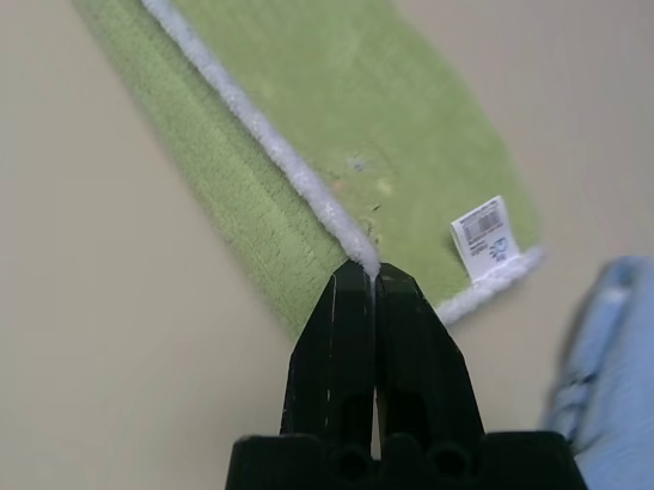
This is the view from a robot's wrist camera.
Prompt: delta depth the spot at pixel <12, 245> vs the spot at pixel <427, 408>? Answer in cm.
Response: 11.2 cm

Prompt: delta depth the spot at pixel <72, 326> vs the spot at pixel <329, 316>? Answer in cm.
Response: 8.9 cm

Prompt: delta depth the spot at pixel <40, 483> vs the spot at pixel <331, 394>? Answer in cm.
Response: 8.9 cm

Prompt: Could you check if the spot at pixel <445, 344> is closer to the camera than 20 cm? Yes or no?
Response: Yes

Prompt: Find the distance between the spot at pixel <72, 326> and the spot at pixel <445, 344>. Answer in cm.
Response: 16.1 cm

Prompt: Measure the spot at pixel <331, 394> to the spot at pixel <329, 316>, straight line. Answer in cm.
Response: 2.2 cm

